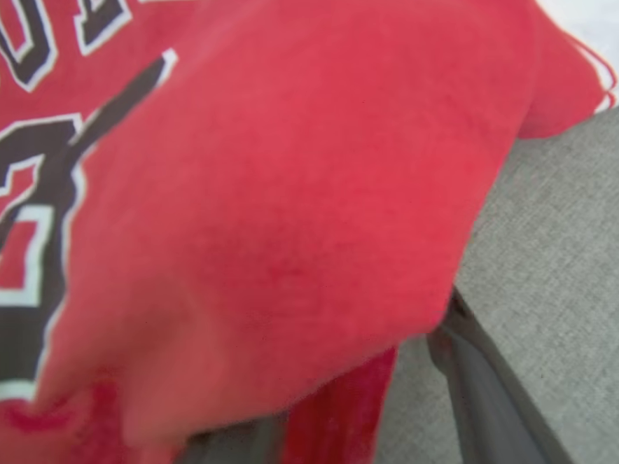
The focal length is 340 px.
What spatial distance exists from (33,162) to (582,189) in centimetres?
17.3

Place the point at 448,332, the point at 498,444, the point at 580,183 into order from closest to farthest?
the point at 498,444 → the point at 448,332 → the point at 580,183

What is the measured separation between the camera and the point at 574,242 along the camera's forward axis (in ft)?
0.324

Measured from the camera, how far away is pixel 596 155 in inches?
4.16

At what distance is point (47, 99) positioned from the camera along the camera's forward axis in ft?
0.375

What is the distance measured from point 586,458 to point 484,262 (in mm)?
63

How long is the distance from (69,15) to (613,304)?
18.6cm

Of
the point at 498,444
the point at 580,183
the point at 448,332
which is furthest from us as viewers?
the point at 580,183

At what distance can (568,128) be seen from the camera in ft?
0.359

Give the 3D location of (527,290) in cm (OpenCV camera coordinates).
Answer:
(6.7, 1.8, 9.6)

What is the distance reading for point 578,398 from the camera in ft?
0.286

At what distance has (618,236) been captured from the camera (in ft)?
0.321

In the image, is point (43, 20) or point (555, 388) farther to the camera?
point (43, 20)

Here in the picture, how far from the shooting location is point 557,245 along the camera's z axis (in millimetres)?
99

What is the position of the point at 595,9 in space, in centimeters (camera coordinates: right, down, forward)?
(11.1, -8.8, 11.6)

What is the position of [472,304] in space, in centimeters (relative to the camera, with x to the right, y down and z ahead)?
(4.9, 2.2, 9.6)

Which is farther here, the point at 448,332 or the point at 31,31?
the point at 31,31

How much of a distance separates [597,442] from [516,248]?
6.1cm

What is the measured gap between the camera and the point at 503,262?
99mm

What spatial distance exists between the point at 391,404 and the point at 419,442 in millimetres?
12

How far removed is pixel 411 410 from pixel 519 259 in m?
0.057

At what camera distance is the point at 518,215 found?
103mm
